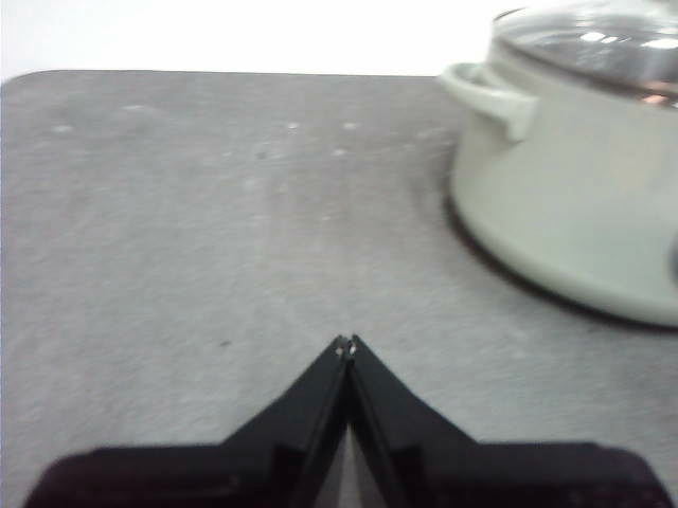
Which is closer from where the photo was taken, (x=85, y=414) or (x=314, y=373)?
(x=314, y=373)

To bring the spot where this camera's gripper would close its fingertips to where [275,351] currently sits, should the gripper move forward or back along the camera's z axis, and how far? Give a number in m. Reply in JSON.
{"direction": "forward", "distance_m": 0.135}

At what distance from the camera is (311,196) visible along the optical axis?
0.407m

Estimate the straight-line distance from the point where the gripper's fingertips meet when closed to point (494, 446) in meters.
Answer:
0.078

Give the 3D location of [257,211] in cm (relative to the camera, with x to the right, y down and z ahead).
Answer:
(-7.1, -3.5, 38.5)

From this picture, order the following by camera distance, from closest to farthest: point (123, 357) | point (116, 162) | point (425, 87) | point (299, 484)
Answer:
point (299, 484) → point (123, 357) → point (116, 162) → point (425, 87)

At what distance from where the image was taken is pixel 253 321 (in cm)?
28.5

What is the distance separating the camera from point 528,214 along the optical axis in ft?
0.924

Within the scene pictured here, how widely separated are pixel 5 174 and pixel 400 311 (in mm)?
364

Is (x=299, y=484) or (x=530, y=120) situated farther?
(x=530, y=120)

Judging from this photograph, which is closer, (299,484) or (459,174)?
(299,484)

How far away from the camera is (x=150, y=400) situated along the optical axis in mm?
239

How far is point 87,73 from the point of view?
0.645 m

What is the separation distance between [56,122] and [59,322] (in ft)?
1.069

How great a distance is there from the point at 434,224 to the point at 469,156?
0.071 metres

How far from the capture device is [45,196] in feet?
1.276

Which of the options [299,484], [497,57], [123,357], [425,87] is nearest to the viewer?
[299,484]

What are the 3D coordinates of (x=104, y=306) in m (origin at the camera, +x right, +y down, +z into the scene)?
(-0.145, 0.031, 0.290)

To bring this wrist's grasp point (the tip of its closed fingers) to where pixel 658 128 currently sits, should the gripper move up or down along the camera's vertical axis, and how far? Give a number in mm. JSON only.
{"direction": "up", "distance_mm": 84}

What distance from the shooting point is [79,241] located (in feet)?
1.119

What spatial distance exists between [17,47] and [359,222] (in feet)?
1.858

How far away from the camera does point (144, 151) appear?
462 mm

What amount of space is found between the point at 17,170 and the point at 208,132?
0.173 m

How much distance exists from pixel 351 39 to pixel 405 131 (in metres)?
0.234

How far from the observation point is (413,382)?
255mm

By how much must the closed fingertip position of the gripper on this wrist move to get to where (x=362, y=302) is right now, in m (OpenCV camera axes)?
(0.010, 0.003, 0.170)

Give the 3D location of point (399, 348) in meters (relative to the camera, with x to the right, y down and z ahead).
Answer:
(0.030, 0.053, 0.273)
